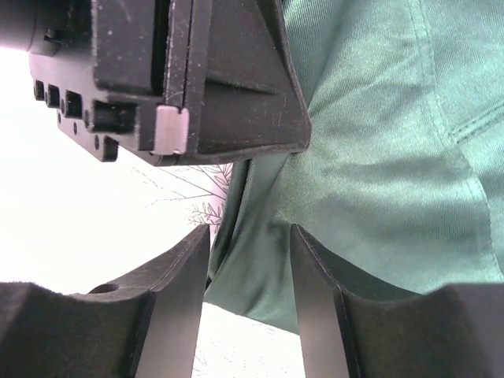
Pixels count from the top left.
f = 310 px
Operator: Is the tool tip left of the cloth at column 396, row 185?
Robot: yes
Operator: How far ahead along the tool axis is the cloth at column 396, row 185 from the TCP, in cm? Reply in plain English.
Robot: Looks like 2.6 cm.
